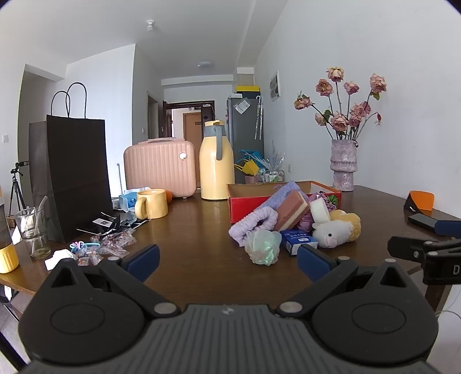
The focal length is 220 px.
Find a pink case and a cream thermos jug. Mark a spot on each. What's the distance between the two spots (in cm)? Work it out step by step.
Pink case: at (154, 164), depth ≈ 82.5 cm
Cream thermos jug: at (216, 155), depth ≈ 78.5 cm
Offset across the image ≈ 25.5 cm
Depth offset = 82.5 - 78.5 = 4.0 cm
Straight-line distance = sqrt(offset across the image^2 + depth offset^2) = sqrt(25.5^2 + 4.0^2) = 25.8 cm
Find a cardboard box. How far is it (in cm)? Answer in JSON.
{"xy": [244, 203], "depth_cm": 56.9}
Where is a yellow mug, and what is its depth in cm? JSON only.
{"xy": [151, 205], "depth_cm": 61.5}
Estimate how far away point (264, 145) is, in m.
3.429
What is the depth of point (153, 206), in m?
0.619
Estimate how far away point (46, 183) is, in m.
0.383
